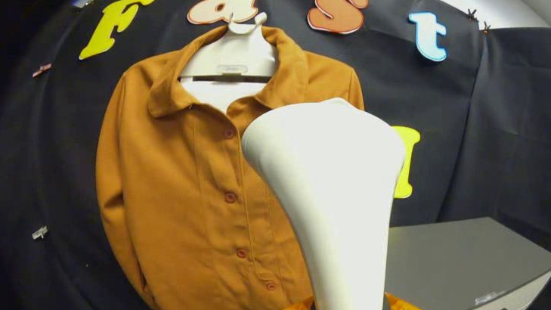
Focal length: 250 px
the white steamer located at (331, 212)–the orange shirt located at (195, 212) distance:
27.5 cm
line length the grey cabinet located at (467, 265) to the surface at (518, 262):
14.0 cm
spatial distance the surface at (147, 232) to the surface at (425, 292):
44.0 cm
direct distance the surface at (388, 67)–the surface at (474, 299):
84.8 cm
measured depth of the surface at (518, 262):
26.5 cm
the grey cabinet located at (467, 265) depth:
30.5 cm
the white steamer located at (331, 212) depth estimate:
10.4 cm
